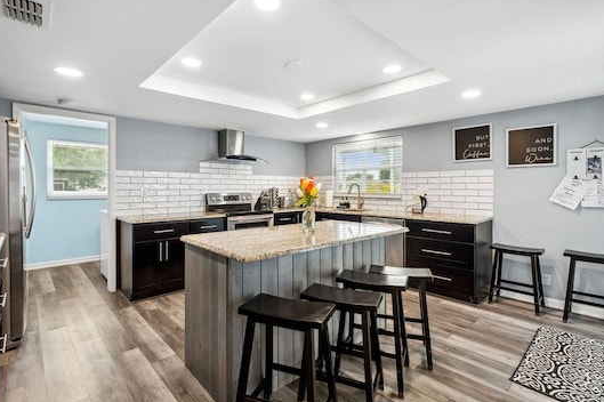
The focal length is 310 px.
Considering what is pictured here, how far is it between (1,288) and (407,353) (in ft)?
9.65

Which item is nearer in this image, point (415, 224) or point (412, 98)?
point (412, 98)

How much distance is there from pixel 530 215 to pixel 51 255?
6.61 meters

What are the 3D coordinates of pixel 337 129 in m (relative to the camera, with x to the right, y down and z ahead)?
(0.53, -1.09, 4.66)

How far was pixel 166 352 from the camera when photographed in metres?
2.41

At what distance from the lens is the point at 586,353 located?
239cm

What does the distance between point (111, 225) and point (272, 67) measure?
274 centimetres

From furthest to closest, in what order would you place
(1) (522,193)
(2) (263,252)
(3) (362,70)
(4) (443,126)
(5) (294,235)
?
(4) (443,126) → (1) (522,193) → (3) (362,70) → (5) (294,235) → (2) (263,252)

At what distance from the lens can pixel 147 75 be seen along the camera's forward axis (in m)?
2.41

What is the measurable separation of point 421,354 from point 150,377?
1.95m

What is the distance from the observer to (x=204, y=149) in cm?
456

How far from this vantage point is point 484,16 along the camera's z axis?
160cm

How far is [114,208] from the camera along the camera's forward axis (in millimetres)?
3790

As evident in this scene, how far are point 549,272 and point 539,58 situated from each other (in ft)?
7.62

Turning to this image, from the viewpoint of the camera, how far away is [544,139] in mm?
3321

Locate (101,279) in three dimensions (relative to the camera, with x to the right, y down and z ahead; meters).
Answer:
(-2.73, 1.05, 4.23)

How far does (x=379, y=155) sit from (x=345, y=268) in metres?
2.81

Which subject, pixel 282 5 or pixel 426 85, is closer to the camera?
pixel 282 5

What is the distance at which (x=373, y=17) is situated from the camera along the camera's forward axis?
1596mm

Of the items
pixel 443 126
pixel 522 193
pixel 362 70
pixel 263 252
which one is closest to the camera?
pixel 263 252

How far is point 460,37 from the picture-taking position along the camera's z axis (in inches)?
71.4

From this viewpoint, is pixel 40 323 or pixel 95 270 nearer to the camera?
pixel 40 323

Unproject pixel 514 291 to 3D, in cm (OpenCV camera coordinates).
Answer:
(228, 97, 339)
